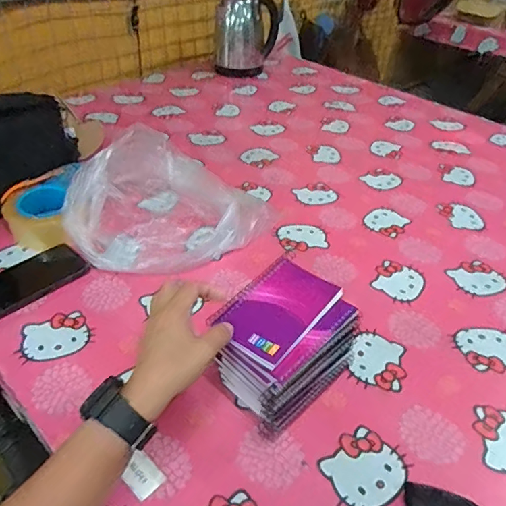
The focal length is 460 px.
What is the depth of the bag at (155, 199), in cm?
73.9
